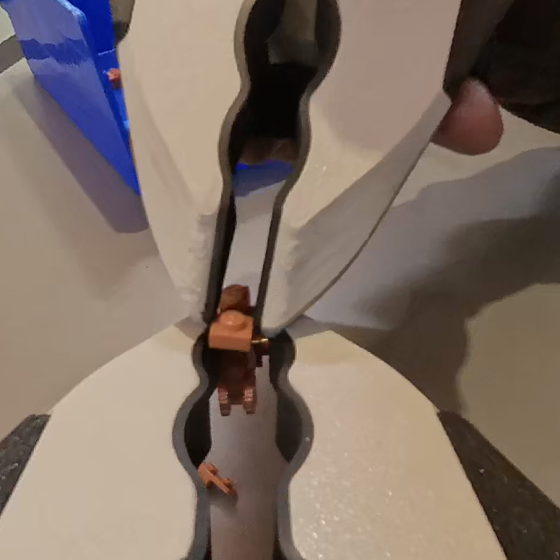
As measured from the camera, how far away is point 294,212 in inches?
4.28

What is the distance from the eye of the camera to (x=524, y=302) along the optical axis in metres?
0.264

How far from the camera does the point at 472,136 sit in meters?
0.137

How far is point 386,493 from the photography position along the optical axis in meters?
0.078

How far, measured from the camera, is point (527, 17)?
0.237 metres

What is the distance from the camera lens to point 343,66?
118 millimetres
